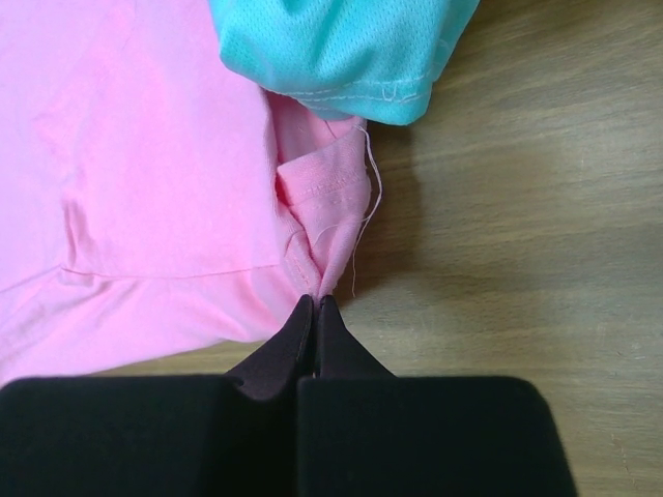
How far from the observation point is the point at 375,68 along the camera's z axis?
0.379 ft

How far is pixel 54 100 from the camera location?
0.266 meters

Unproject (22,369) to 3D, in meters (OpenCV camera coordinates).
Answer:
(-0.235, 0.089, 0.303)

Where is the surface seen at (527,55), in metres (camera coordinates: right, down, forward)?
(0.075, -0.076, 0.156)

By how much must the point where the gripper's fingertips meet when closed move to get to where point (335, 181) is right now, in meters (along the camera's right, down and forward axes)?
(0.006, -0.048, 0.016)

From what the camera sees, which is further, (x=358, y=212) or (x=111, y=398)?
(x=358, y=212)

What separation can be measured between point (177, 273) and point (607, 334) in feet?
0.699

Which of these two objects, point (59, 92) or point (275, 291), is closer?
point (275, 291)

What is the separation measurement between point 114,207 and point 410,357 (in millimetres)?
198

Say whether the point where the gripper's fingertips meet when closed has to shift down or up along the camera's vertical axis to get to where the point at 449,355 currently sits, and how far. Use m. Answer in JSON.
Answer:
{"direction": "down", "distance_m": 0.029}

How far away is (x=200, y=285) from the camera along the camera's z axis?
0.227m

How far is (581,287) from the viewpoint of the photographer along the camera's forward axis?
0.528 feet

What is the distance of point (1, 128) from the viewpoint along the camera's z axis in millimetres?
292

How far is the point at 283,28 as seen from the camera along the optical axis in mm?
112

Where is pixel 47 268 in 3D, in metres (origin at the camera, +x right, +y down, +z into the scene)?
(-0.199, 0.012, 0.279)

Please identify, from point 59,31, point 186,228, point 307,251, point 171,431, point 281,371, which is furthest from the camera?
point 59,31

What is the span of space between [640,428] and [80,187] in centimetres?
32.6

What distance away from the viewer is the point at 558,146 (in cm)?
15.7

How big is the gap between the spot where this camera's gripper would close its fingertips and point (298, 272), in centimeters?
2.0

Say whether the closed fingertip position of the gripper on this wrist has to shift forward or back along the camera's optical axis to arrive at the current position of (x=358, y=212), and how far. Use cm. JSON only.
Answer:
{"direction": "forward", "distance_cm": 2.0}

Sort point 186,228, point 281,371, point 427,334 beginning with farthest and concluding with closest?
point 186,228 → point 427,334 → point 281,371

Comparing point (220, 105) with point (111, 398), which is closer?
point (111, 398)

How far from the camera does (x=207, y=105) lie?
8.30 inches

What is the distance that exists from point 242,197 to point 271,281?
1.84 inches

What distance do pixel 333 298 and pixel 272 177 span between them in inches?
2.43

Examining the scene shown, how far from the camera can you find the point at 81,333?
10.70 inches

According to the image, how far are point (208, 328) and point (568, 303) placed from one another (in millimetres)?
178
